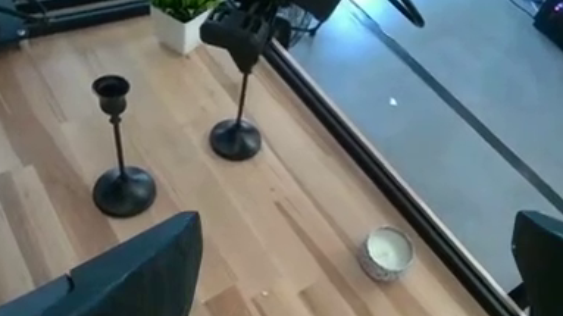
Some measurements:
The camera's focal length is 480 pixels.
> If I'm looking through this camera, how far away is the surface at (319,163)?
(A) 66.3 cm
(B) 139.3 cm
A
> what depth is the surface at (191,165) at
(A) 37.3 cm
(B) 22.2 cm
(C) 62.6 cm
C
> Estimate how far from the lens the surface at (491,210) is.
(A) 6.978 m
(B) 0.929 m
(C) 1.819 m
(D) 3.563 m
C
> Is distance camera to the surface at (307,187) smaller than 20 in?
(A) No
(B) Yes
A
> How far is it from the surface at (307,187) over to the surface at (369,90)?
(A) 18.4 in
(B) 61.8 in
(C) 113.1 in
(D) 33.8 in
B
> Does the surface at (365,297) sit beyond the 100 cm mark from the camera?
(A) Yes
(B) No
B
